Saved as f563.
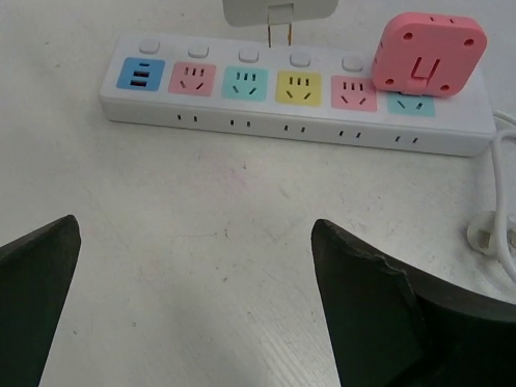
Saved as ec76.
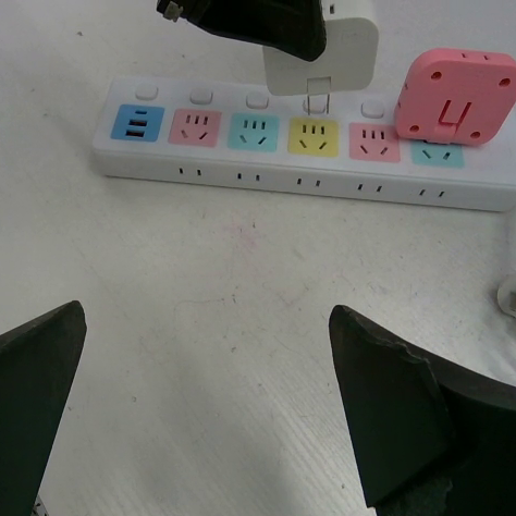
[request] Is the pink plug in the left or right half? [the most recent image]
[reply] right
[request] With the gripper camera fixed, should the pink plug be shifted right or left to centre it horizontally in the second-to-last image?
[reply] left
